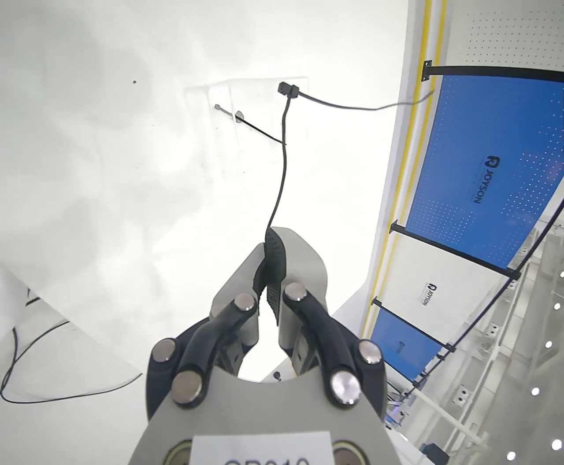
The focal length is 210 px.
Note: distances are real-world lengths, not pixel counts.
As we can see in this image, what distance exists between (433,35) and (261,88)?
205.2 centimetres

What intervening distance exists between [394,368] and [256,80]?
4.720m

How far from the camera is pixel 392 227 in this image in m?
2.343

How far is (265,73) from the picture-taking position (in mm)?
223

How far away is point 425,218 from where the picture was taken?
2.034 metres

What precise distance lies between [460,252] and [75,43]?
260.6 cm

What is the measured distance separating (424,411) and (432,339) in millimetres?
2592

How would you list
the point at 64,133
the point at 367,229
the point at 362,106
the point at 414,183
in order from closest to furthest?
the point at 64,133
the point at 362,106
the point at 367,229
the point at 414,183

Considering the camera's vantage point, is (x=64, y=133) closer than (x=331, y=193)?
Yes

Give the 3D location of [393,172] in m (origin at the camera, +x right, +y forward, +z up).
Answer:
(1.083, 1.870, 0.551)

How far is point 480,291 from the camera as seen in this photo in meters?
1.887

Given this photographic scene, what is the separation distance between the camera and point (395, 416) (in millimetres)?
3774

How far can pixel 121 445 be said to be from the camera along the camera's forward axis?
1.175 m

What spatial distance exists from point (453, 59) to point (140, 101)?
217.9cm

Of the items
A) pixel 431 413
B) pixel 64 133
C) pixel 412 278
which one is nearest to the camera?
pixel 64 133

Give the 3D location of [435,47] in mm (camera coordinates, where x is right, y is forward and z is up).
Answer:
(1199, 1384, 1397)

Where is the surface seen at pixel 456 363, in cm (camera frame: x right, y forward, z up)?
(361.0, 388.8, -257.1)

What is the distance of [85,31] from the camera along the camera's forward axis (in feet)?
0.422

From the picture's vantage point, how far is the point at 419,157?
185.9 centimetres

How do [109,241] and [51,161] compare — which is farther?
[109,241]

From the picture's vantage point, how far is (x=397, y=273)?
2662 millimetres

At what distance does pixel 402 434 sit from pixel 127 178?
5.874m

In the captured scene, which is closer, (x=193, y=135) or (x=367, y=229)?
(x=193, y=135)
